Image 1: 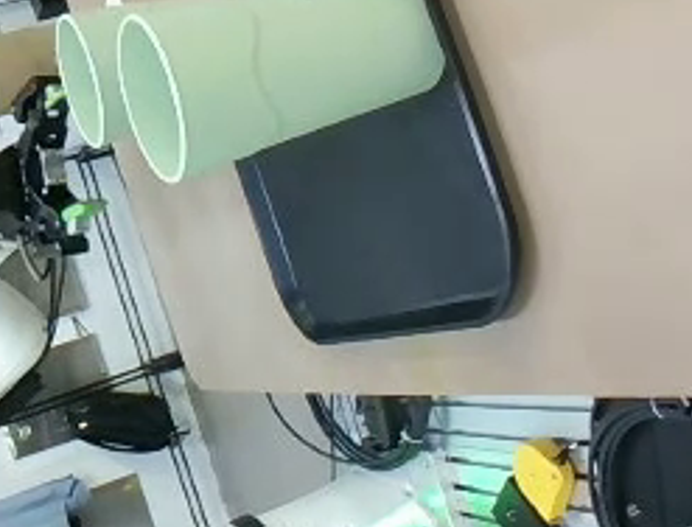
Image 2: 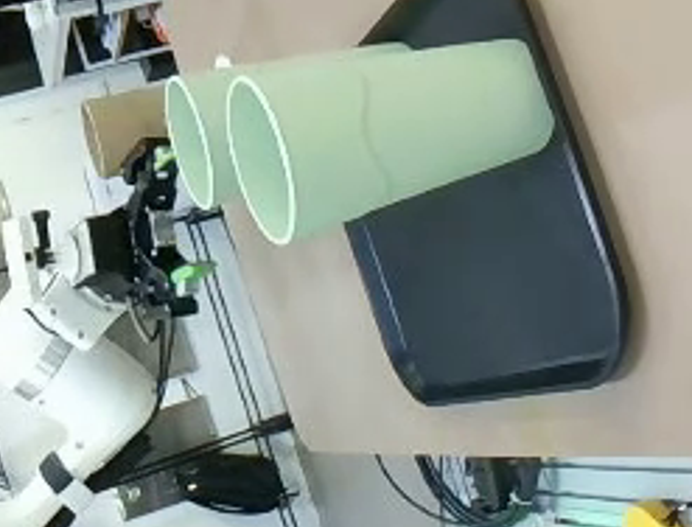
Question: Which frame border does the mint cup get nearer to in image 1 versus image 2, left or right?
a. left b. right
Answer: a.

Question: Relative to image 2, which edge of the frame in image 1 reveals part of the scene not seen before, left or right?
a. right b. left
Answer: a.

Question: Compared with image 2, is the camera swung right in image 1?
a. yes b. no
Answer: a.

